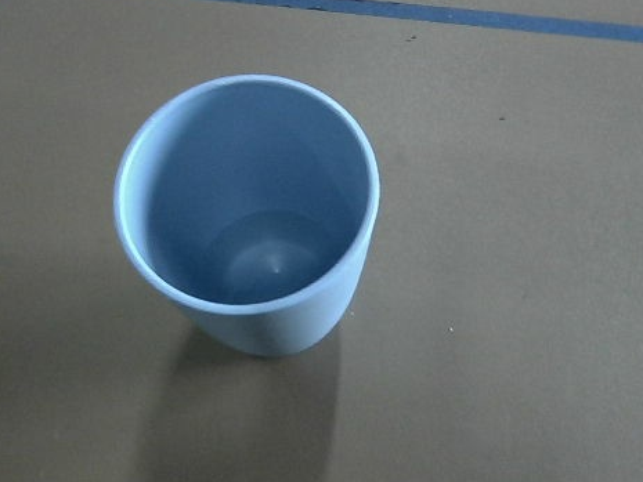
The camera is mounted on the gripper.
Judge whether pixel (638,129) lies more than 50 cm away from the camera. No
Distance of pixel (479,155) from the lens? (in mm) 310 mm
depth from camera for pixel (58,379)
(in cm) 27.3 cm
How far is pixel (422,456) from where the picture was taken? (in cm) 25.7 cm
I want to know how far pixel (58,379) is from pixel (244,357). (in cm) 8.2 cm
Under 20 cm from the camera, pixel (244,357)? No
